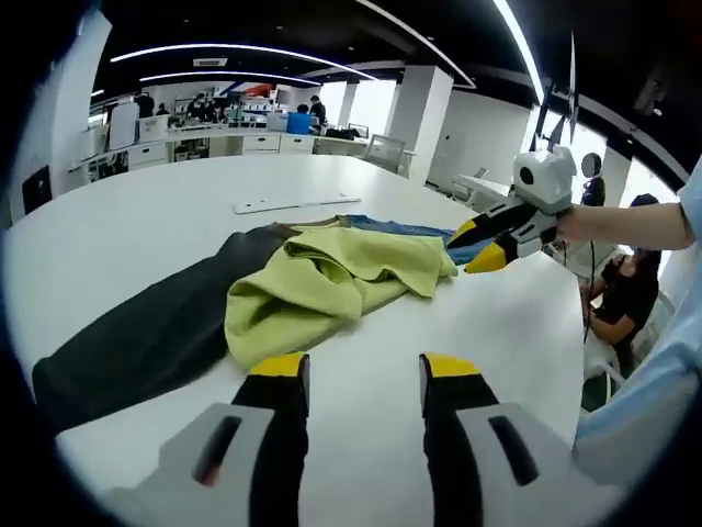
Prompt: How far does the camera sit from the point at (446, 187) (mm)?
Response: ~4674 millimeters

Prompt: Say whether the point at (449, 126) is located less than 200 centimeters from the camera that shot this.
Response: no

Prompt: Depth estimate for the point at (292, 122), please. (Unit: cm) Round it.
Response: ~217 centimeters

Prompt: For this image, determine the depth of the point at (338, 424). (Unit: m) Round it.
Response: ~0.13 meters

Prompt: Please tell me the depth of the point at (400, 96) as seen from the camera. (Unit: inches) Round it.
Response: ~148 inches

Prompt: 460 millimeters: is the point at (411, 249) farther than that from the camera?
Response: no

